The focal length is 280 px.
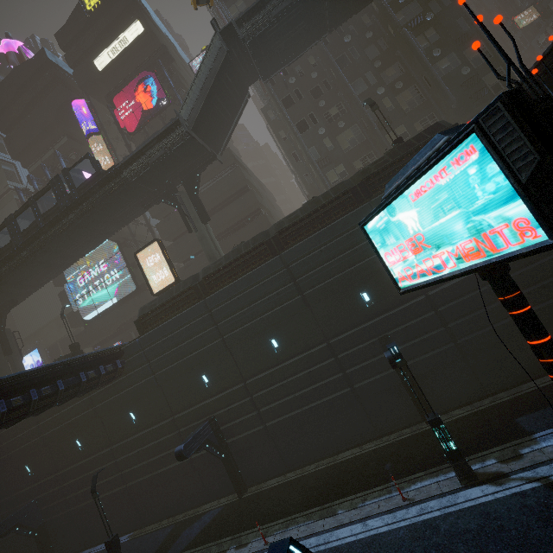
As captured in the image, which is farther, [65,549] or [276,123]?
[276,123]

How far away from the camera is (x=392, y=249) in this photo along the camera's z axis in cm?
471

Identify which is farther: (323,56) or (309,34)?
(323,56)

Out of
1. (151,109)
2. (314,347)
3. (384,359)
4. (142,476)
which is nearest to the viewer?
(384,359)

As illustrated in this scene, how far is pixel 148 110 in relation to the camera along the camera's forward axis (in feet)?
100

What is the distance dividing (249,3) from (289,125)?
45.8ft

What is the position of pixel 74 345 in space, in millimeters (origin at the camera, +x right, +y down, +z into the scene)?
(-18128, 6172, 24844)

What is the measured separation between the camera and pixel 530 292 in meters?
13.6

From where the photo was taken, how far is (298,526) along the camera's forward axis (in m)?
12.3

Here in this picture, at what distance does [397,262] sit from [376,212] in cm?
93

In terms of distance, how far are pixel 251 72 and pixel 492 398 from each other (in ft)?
90.6

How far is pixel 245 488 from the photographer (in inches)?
677

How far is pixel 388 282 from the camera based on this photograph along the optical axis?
15.5m

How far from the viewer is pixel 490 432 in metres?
11.9

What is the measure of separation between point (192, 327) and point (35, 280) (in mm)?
20886

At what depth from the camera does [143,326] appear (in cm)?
2016

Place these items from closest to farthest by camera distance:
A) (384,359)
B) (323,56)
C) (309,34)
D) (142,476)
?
(384,359)
(142,476)
(309,34)
(323,56)

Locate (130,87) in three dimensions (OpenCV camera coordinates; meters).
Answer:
(-16.53, -21.31, 31.20)

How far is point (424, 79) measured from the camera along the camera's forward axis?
2483 centimetres

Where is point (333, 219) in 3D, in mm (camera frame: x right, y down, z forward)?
(3400, -3452, 16609)

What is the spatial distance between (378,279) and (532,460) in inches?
364

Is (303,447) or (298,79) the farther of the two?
(298,79)

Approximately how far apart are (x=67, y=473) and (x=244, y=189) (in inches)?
1155
